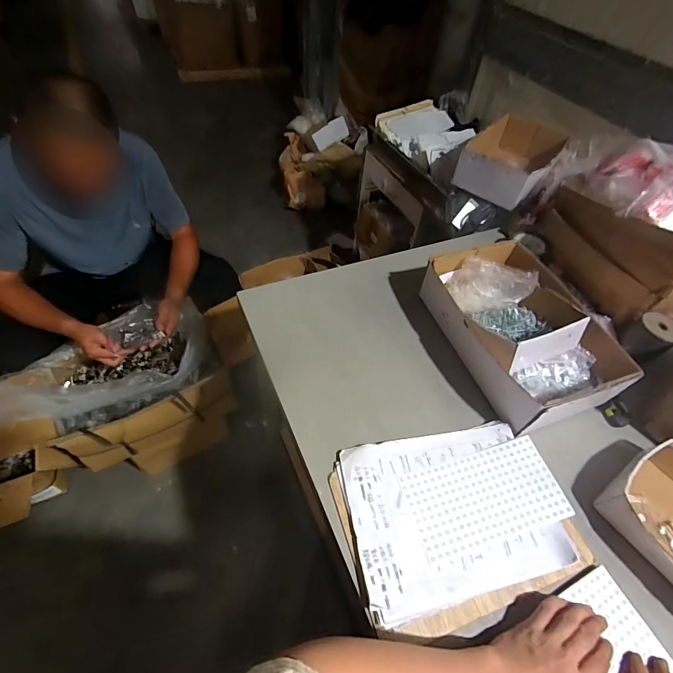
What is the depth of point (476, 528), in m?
0.530
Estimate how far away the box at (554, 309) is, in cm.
71.2
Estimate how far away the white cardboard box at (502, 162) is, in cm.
111.4
